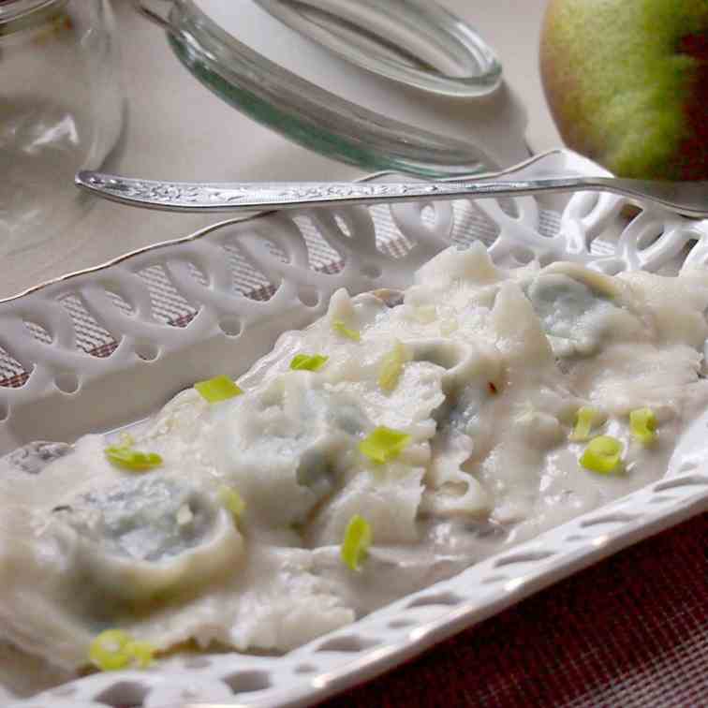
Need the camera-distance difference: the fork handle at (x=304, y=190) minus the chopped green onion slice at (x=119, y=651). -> 10.4 centimetres
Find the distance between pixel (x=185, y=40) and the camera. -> 48.4 centimetres
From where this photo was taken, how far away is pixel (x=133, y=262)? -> 39.1 centimetres
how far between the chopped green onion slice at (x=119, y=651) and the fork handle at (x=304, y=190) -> 14.2 centimetres
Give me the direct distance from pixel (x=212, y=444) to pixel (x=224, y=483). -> 1.2 centimetres
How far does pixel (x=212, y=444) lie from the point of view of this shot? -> 34.3 centimetres
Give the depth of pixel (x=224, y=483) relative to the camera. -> 33.3 centimetres
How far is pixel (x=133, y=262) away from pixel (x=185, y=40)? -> 11.5 centimetres
